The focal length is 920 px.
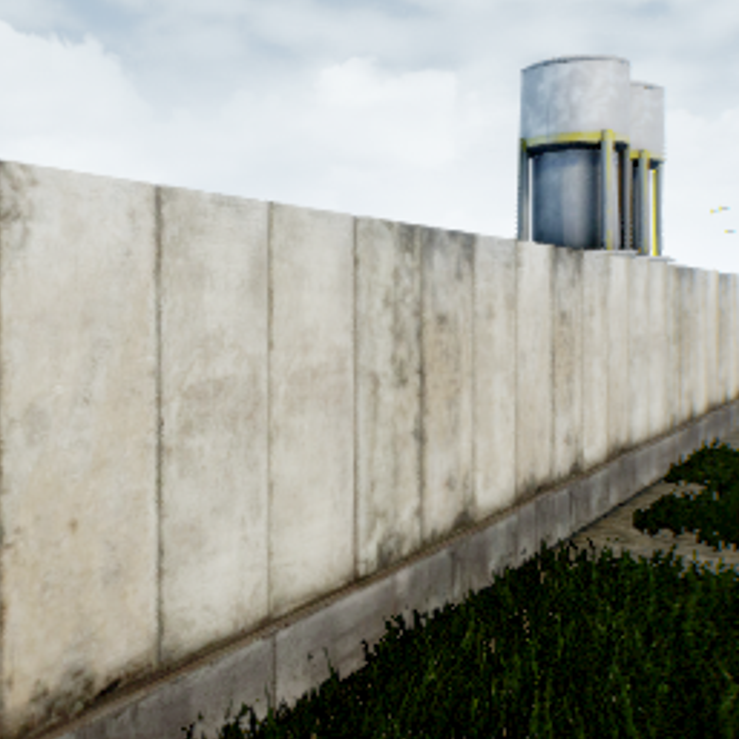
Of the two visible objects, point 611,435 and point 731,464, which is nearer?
point 611,435

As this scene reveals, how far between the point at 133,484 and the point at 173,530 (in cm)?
50

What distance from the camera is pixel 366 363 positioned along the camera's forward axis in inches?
303

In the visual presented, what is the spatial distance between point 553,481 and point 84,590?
804cm

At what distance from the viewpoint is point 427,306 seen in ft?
28.5

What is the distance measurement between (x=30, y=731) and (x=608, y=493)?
1072 centimetres

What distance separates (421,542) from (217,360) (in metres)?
3.55

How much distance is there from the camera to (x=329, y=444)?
7.21m

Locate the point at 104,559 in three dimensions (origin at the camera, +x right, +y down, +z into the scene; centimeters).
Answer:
(-149, 106, 505)

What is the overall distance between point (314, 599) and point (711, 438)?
621 inches

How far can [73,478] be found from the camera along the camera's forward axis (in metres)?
4.80

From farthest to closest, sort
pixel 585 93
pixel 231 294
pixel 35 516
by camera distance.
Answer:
pixel 585 93
pixel 231 294
pixel 35 516

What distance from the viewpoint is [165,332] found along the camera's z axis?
5421 millimetres

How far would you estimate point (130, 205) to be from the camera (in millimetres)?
5097

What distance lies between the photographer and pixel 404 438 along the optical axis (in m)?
8.36

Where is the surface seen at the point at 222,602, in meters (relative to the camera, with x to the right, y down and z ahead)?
(-0.99, 1.51, 6.06)

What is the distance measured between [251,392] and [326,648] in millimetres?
1986

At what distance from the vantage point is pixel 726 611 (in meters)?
8.98

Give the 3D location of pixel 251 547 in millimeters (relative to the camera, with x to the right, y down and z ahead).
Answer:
(-835, 1204, 6328)

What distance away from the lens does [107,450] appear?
5.03 metres

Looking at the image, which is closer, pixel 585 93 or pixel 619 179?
pixel 585 93

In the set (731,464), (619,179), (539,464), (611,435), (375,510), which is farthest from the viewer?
(619,179)

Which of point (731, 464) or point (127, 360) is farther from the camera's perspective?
point (731, 464)
